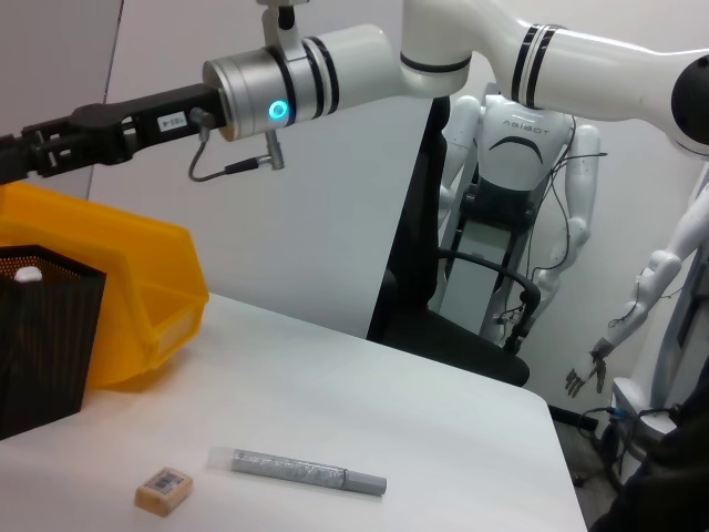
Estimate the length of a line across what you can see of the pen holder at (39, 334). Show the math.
Physical size ≈ 12.3 cm
Edge pixels: (52, 252), (52, 421)
Size in the image = 421 - 252 = 169 px
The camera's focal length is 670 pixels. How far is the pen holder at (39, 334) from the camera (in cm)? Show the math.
Distance from the camera = focal length × physical size / size in the image = 670 × 12.3 / 169 = 48.8 cm
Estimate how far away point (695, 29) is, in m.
2.34
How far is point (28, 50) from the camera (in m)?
0.85
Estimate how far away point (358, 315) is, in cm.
90.7
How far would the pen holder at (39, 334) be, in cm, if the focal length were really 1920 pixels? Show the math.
Distance from the camera = focal length × physical size / size in the image = 1920 × 12.3 / 169 = 139.7 cm
